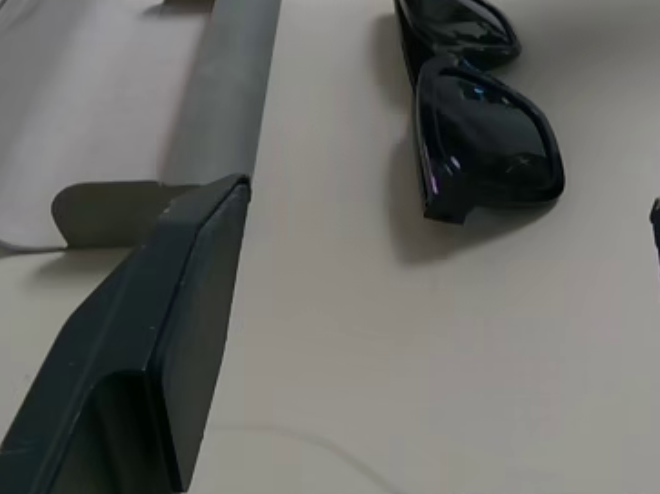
* **point (195, 4) distance from lens:** 337 mm
* **point (497, 213) → point (450, 202) length:** 28 mm
* **lens-to-point (573, 385) distance:** 198 mm
* **point (268, 97) range from camera:** 292 mm
* **farther one between point (230, 249) and point (68, 57):** point (68, 57)
* **point (497, 213) depth (from camera):** 241 mm
